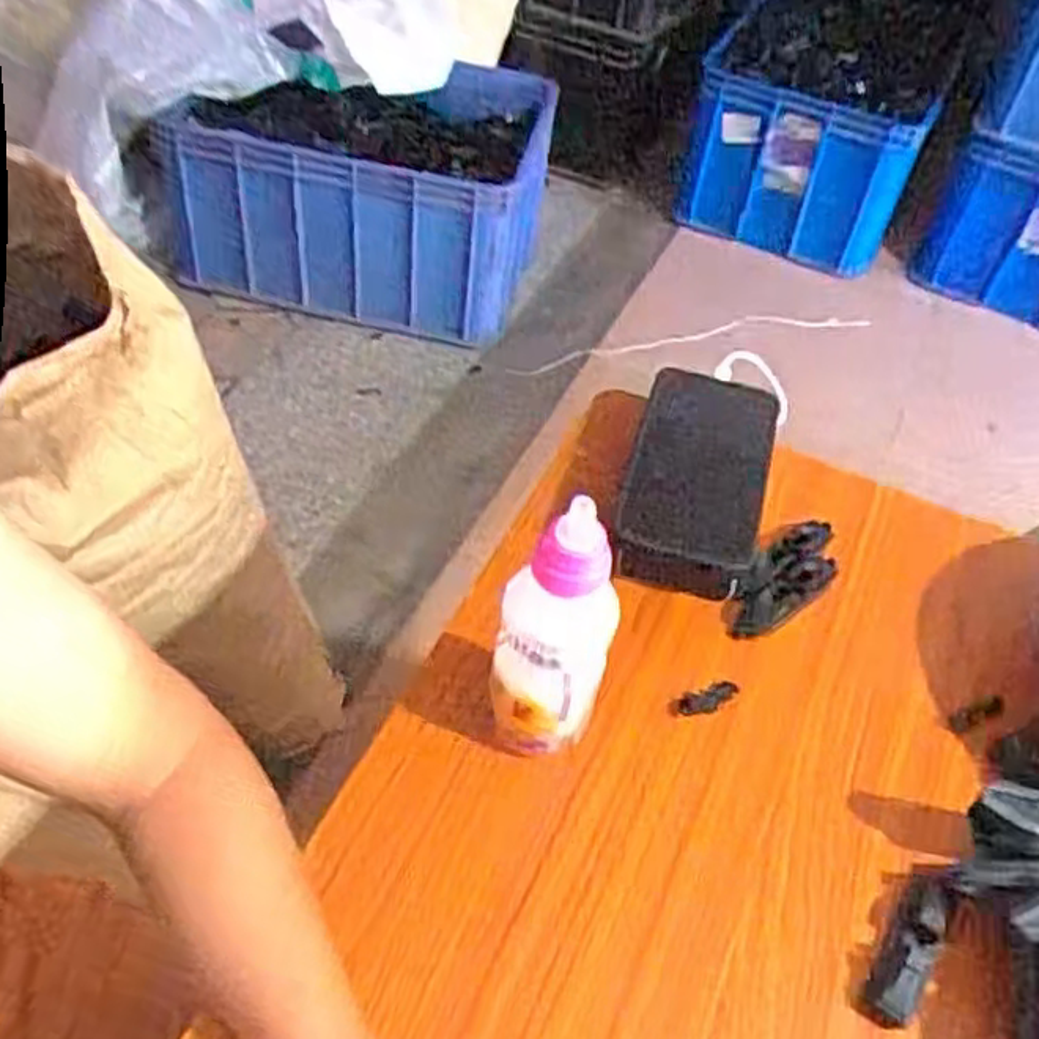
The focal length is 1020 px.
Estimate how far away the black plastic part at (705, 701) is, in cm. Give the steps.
Endpoints: (673, 712), (739, 689)
Physical size ≈ 3.7 cm
Size in pixels = √((739 − 673)² + (712 − 689)²) = 70 px
Depth = focal length × physical size / size in pixels = 1020 × 3.7 / 70 = 53.9 cm
